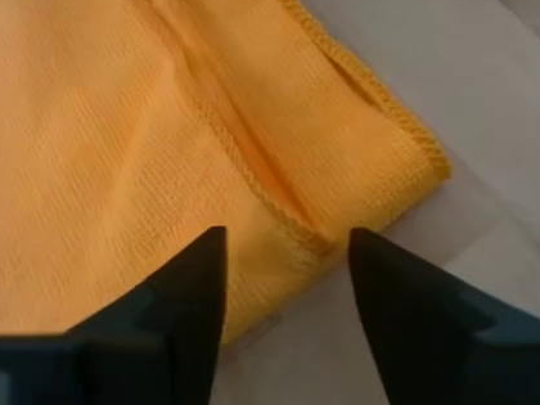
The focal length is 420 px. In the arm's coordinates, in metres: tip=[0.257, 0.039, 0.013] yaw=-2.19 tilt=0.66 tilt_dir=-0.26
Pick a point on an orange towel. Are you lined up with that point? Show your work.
Orange towel: at (113, 102)
Going straight down, the gripper lands at: (299, 245)
Offset right in the picture ≈ -0.065 m
Offset up in the picture ≈ 0.050 m
Picture right, in the arm's axes = (cos(yaw), sin(yaw)) = (cos(-2.19), sin(-2.19)) = (-0.580, -0.814)
Picture up, in the arm's axes = (-sin(yaw), cos(yaw)) = (0.814, -0.580)
Move = offset right × picture right + offset up × picture up = -0.065 × (-0.580, -0.814) + 0.050 × (0.814, -0.580) = (0.078, 0.024) m
New position = tip + move = (0.257, 0.039) + (0.078, 0.024) = (0.335, 0.063) m
Length of the move = √(0.078² + 0.024²) = 0.082 m
Lined up (within 0.02 m)? 0.082 ≥ 0.02, so no
